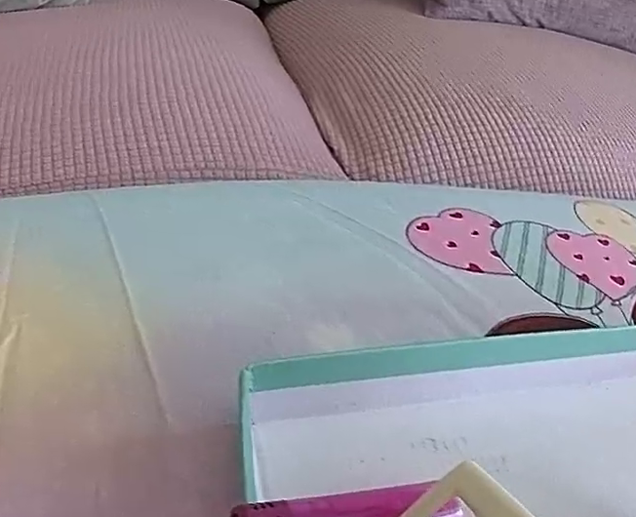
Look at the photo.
what's the real distance the teal-rimmed white tray at (515,364) to the spot at (290,169)
Don't use digits.
=> two hundred thirty-seven millimetres
Find out if the spot at (89,390) is farther than 400 millimetres from the camera
=> no
Tell me: the spot at (380,32) or the spot at (86,196), which is nearer the camera?
=> the spot at (86,196)
Find the distance between the spot at (41,228) and the camera. Don't use digits.
=> two hundred eighty-nine millimetres
Report the depth difference of the spot at (290,169) with respect to the teal-rimmed white tray at (515,364). Don't use digits.
=> one hundred ninety-three millimetres
distance camera the spot at (441,220)
Don't use digits.
=> three hundred thirty-one millimetres
What's the camera's distance to the spot at (99,99)? Don't use digits.
=> four hundred thirty-three millimetres
Say how far the spot at (86,196) is from the spot at (41,228). Don't use digits.
=> thirty-eight millimetres
